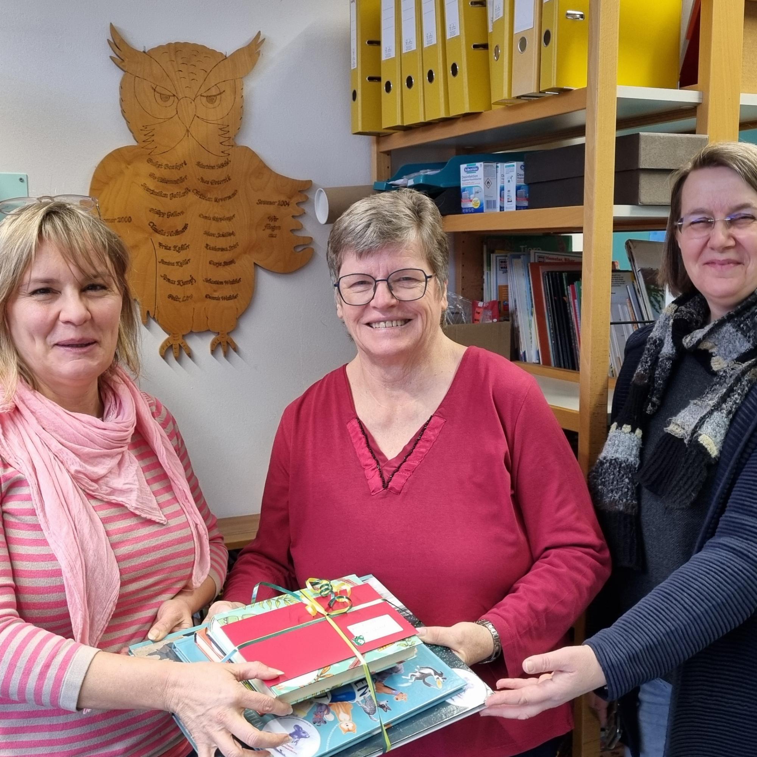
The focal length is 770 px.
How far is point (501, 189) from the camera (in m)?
2.094
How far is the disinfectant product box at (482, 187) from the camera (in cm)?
212.7
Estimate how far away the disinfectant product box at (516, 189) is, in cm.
205.9
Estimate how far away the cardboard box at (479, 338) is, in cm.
238.9
